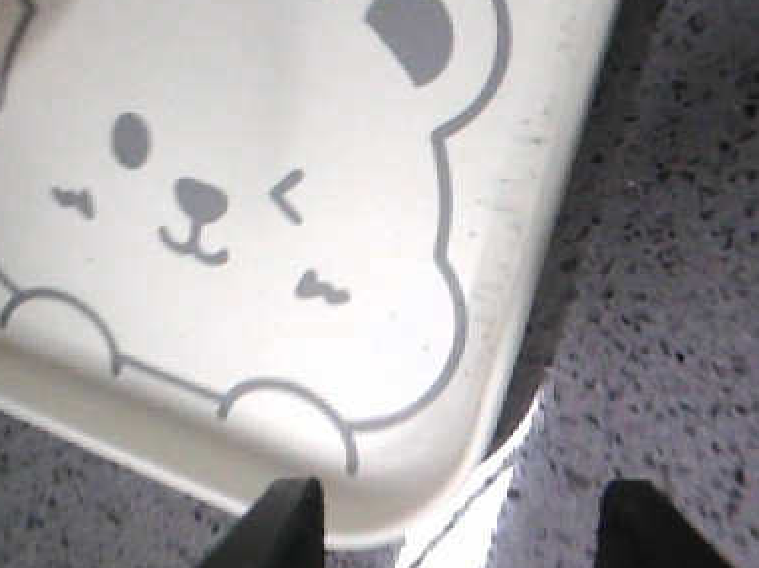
I need to line up with the tray. How far sideways? In mm, please. No need to be exact. Tell me briefly.
Estimate: 46 mm left.
would 180 mm of forward travel leave the gripper short of the tray
(yes/no)
No.
The tray: how far above or below the gripper axis, as the wrist camera sees it? In mm, please. No need to be exact. Tell me briefly.
Jog 22 mm up.
